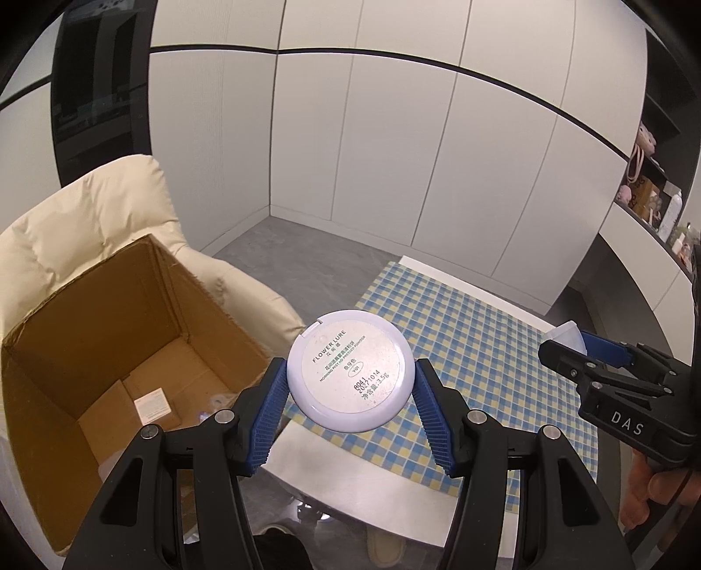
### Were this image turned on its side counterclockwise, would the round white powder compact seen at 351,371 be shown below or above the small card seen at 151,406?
above

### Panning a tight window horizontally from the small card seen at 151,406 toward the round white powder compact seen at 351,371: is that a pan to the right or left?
right

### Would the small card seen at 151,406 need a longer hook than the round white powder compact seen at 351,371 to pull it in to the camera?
yes

